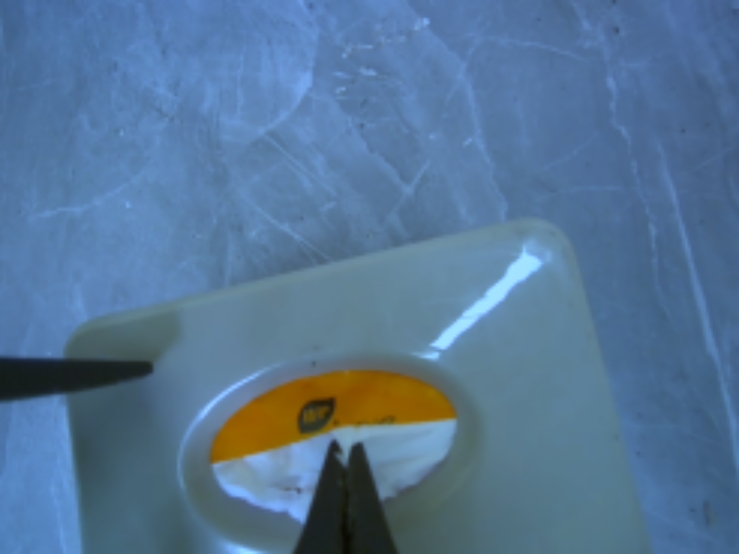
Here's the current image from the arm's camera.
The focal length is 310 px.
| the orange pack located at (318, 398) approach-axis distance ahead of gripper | 2 cm |
